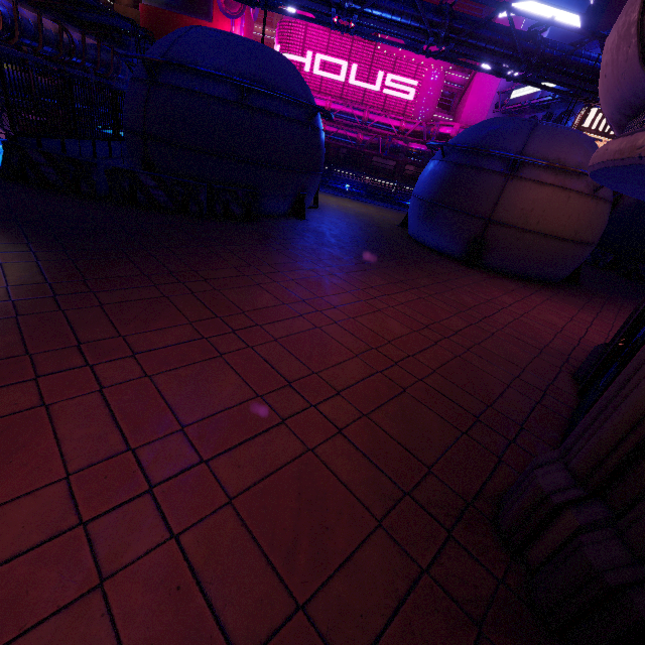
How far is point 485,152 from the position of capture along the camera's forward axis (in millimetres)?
11016

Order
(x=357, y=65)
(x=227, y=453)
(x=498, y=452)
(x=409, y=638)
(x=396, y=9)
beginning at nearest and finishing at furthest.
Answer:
1. (x=409, y=638)
2. (x=227, y=453)
3. (x=498, y=452)
4. (x=396, y=9)
5. (x=357, y=65)

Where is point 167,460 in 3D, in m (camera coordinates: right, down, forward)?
(-1.33, 1.18, 2.78)

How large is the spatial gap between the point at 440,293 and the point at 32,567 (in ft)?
27.6

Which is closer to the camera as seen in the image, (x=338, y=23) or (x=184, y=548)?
(x=184, y=548)

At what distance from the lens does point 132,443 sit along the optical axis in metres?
2.83

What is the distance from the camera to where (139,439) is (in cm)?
288

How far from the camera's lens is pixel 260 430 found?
129 inches

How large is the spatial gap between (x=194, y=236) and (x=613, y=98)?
25.6 ft

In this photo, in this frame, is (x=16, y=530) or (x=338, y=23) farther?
(x=338, y=23)

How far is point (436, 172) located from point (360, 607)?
13.9 m

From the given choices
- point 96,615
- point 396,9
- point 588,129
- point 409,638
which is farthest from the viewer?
point 588,129

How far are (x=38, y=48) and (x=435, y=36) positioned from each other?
21524 mm

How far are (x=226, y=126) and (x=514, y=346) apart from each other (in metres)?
10.0

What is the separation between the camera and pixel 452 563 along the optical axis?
255 centimetres

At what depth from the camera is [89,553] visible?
2.10 meters

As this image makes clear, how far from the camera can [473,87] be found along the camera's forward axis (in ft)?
130

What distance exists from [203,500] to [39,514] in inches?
41.7

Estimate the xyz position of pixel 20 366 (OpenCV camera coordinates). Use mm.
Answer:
(-3095, 449, 3307)

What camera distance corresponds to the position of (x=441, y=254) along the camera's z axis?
12.9 metres

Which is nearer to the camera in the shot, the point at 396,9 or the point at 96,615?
the point at 96,615

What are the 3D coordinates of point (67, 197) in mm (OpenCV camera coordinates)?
(-6789, -3334, 8570)

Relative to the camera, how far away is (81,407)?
3.04m
